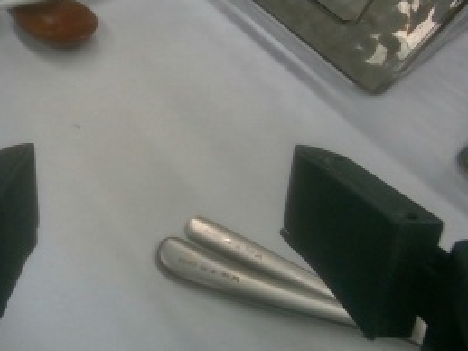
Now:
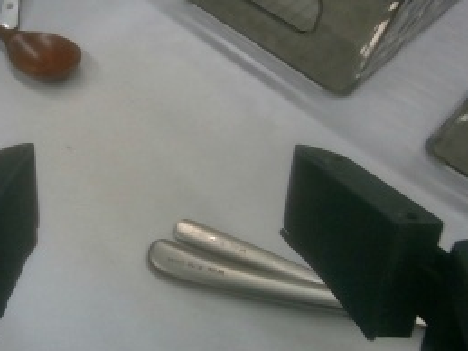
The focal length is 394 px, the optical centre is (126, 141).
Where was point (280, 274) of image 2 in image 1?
[296, 283]
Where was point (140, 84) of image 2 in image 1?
[157, 61]
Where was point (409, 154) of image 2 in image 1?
[439, 165]
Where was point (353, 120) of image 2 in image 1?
[383, 122]
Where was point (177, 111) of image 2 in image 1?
[197, 95]
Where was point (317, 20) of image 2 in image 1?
[363, 10]
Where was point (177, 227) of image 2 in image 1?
[190, 224]
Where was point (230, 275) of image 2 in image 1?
[244, 282]
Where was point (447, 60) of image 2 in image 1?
out of view
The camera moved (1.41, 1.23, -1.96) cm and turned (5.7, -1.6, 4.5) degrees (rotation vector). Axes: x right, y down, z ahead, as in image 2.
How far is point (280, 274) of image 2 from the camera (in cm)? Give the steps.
Match in image 1: (296, 283)
Lens distortion: small
With the camera's turn undone = (296, 283) rotated by (-5.7, 1.6, -4.5) degrees = (329, 316)
Parallax in x = 329 − 280 = 49 px
Pixels from centre = 329 − 126 = 203 px
Depth = (focal length × move right − pixels from centre × move ahead) ÷ parallax = (394 × 1.41 − 203 × (-1.96)) ÷ 49 = (555.54 − (-397.88)) ÷ 49 = 953.42 ÷ 49 = 19.5 cm
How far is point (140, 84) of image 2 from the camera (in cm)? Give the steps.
Match in image 1: (157, 61)
Lens distortion: small
With the camera's turn undone = (157, 61) rotated by (-5.7, 1.6, -4.5) degrees = (163, 98)
Parallax in x = 163 − 140 = 23 px
Pixels from centre = 163 − 126 = 37 px
Depth = (focal length × move right − pixels from centre × move ahead) ÷ parallax = (394 × 1.41 − 37 × (-1.96)) ÷ 23 = (555.54 − (-72.52)) ÷ 23 = 628.06 ÷ 23 = 27.3 cm
